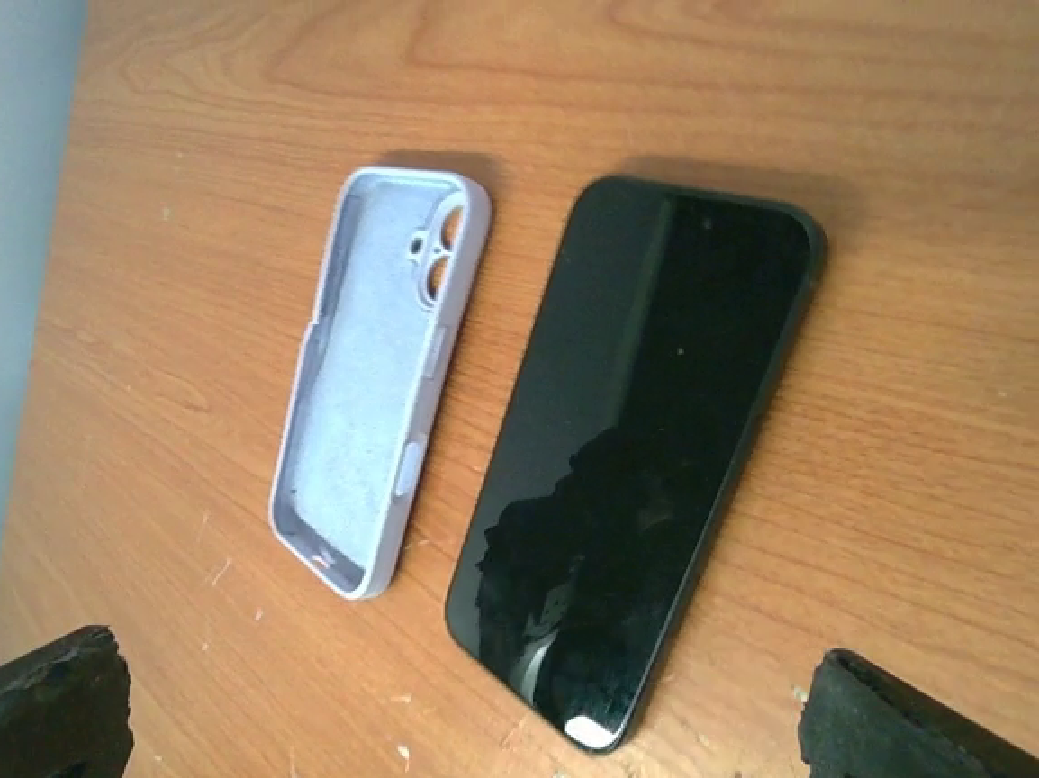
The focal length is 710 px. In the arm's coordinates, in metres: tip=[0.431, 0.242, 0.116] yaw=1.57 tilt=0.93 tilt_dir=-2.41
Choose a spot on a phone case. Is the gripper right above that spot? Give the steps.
Phone case: at (409, 233)
Spot straight below the gripper: (751, 610)
Error right in the picture ≈ -0.112 m
Error up in the picture ≈ 0.126 m
Picture right, in the arm's axes = (cos(yaw), sin(yaw)) = (cos(1.57), sin(1.57)) = (0.001, 1.000)
Picture up, in the arm's axes = (-sin(yaw), cos(yaw)) = (-1.000, 0.001)
Move = error right × picture right + error up × picture up = -0.112 × (0.001, 1.000) + 0.126 × (-1.000, 0.001) = (-0.126, -0.112) m
Goal = tip + move = (0.431, 0.242) + (-0.126, -0.112) = (0.305, 0.130) m
Distance to move = √((-0.126)² + (-0.112)²) = 0.169 m
Lined up (within 0.02 m)? 0.169 ≥ 0.02, so no
